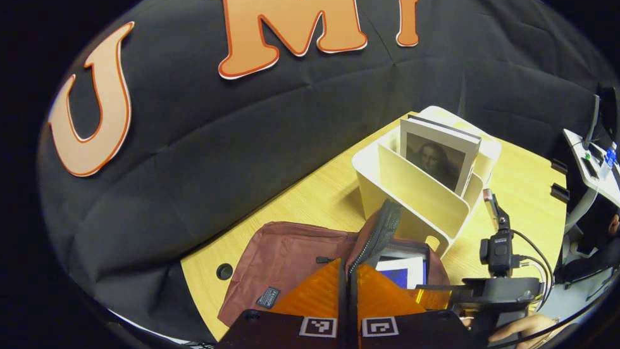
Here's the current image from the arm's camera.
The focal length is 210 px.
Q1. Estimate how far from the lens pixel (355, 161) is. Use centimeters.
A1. 37 cm

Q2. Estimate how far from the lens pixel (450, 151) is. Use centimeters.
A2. 29 cm

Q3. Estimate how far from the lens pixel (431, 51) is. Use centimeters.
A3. 57 cm

